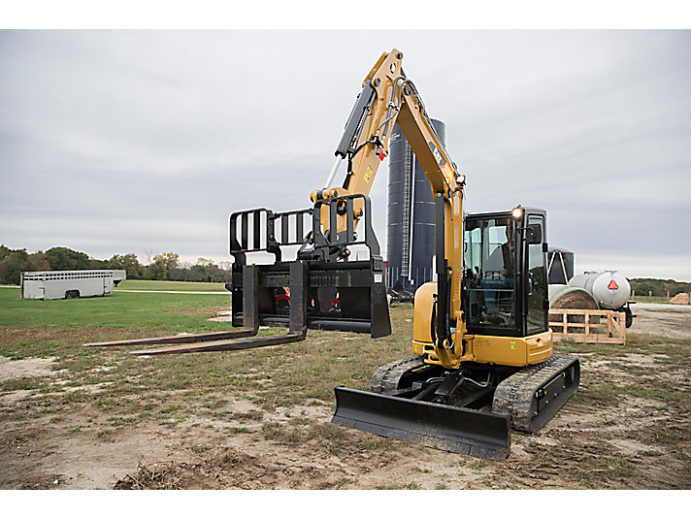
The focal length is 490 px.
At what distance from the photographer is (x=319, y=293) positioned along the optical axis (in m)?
4.67

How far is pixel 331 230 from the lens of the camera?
15.0 feet

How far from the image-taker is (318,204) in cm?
509

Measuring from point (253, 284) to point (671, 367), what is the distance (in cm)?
960

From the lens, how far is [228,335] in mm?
4605

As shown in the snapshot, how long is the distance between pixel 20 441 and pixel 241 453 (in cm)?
260

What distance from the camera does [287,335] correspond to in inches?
177

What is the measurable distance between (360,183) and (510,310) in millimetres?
2690

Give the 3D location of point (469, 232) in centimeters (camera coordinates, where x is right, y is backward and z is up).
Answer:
(180, -716, 39)

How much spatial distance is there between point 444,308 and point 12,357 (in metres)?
9.80

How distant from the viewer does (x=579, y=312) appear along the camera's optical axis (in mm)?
13539

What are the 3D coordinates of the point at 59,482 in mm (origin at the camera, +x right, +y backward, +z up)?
(-2626, -4527, -2055)

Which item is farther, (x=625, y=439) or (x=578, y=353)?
(x=578, y=353)

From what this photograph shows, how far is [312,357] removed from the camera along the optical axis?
11.1 m

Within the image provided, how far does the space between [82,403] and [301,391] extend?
3.24m

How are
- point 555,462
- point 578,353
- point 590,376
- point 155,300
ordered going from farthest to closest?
point 155,300
point 578,353
point 590,376
point 555,462

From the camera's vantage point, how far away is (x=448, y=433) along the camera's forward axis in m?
5.46

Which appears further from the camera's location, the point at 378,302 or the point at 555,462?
the point at 555,462

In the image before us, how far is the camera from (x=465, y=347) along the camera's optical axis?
6926 millimetres

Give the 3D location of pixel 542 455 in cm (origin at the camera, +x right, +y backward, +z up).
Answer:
(211, -526, -210)

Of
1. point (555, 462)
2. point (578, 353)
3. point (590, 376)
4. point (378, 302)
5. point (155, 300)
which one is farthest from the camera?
point (155, 300)

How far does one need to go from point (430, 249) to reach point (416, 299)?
16322 mm

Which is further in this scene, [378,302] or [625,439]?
[625,439]
